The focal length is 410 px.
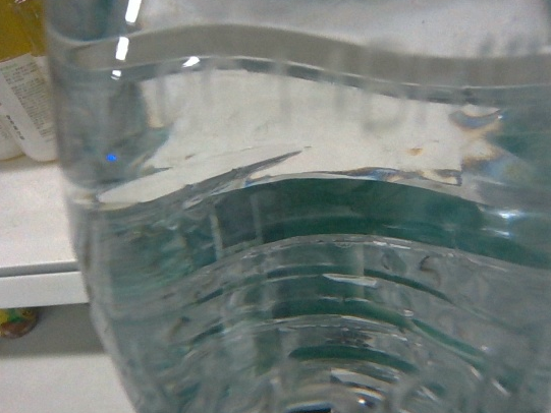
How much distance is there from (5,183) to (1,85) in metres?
0.096

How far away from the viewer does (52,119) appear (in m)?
0.393

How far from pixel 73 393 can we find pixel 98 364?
0.045 metres

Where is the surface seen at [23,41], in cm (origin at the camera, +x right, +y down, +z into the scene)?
(-21.2, -14.0, 35.5)

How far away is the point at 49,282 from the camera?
297 mm

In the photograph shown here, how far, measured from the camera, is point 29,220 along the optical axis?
1.126ft

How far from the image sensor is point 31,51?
36.1cm

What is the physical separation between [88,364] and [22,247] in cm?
32.6

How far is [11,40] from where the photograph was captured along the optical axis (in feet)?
1.160

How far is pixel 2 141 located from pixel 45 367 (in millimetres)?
340

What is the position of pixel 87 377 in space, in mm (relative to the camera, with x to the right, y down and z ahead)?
(-259, 237, 551)

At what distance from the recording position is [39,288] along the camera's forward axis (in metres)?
0.301

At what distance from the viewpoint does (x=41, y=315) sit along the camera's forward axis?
26.06 inches

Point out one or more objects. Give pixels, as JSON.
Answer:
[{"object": "water bottle", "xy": [326, 282]}]

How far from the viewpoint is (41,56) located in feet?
1.162
